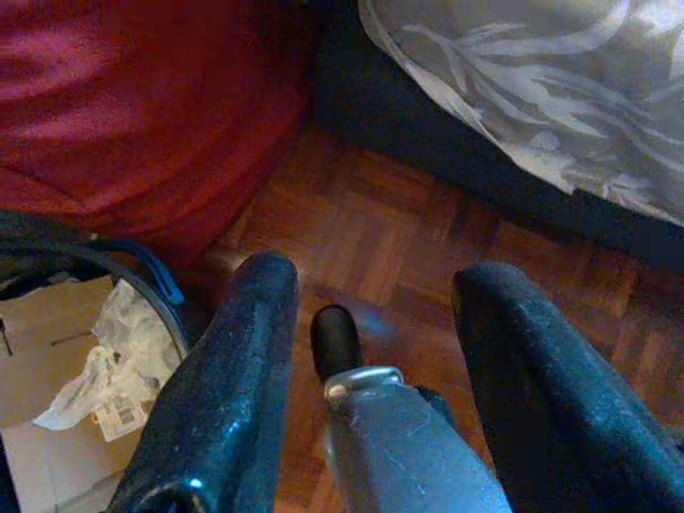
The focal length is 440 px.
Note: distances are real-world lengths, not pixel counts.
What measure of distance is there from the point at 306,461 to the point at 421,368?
0.225m

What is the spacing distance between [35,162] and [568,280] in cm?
71.7

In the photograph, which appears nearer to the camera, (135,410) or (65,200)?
(65,200)

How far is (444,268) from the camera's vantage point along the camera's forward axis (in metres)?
0.684

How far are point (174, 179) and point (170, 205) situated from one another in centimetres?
4.1

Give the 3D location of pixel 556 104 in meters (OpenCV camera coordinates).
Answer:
(0.191, -0.137, 0.378)

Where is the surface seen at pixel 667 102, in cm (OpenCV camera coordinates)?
(25.4, -12.1, 33.0)

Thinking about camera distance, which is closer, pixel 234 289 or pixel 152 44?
pixel 234 289

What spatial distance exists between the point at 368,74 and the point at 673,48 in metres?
0.265

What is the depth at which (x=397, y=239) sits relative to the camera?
68.3 centimetres

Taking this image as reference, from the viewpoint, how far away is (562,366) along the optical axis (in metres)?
0.062

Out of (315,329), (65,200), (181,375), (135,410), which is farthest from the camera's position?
(315,329)

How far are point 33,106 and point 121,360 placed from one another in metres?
0.296

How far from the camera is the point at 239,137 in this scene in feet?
1.649

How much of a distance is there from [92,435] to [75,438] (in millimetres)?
16

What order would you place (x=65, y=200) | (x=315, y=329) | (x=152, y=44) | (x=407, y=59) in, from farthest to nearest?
(x=315, y=329) → (x=407, y=59) → (x=65, y=200) → (x=152, y=44)

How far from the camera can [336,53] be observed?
458 mm

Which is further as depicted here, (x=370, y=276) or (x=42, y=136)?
(x=370, y=276)

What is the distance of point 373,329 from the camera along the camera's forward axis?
672 mm

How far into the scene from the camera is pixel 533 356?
0.065m

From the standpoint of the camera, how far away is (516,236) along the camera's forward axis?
0.696 metres

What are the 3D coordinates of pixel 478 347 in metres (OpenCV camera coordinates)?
(0.028, 0.019, 0.089)

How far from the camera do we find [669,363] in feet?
2.310
